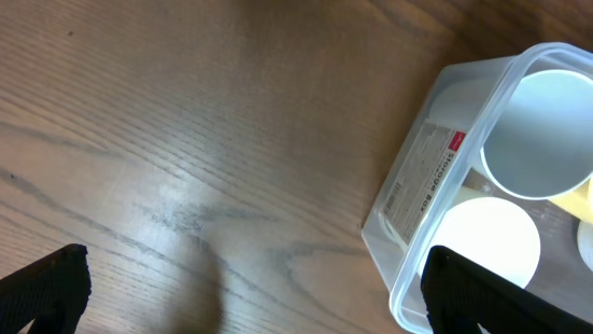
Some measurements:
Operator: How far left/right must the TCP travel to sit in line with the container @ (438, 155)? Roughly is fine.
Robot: Best guess: 5 in to the right.
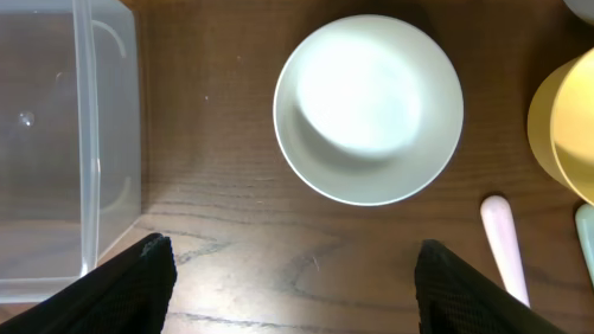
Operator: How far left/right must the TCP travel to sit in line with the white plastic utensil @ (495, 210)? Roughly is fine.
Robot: Best guess: 6 in to the right.
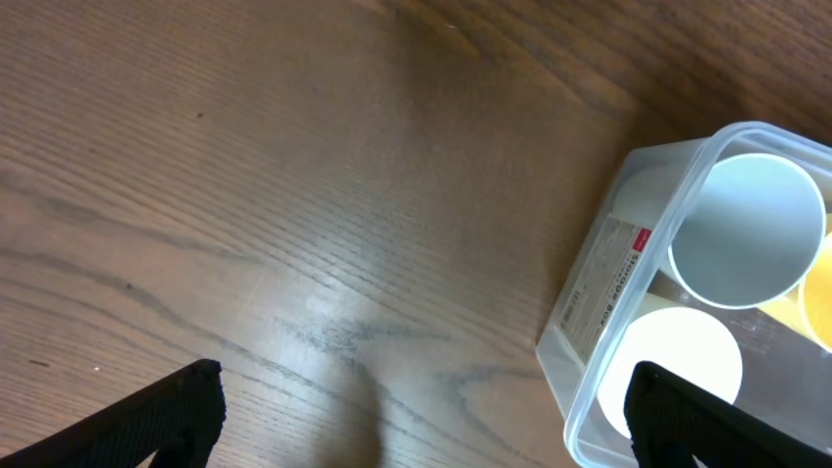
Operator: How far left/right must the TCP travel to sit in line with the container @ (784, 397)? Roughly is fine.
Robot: Best guess: 11 in to the right.
